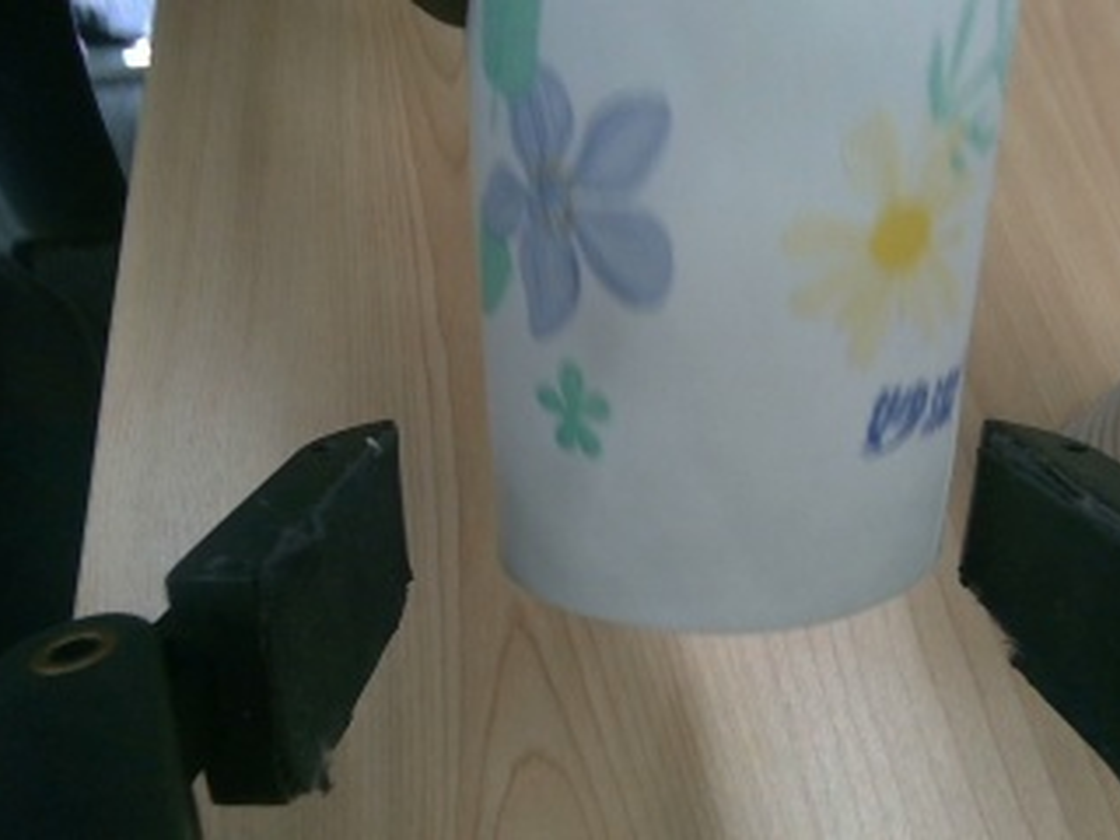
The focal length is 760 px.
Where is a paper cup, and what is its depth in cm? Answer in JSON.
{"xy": [736, 148], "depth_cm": 7.9}
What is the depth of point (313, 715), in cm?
7.1
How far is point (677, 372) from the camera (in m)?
0.086
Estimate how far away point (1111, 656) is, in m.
0.072
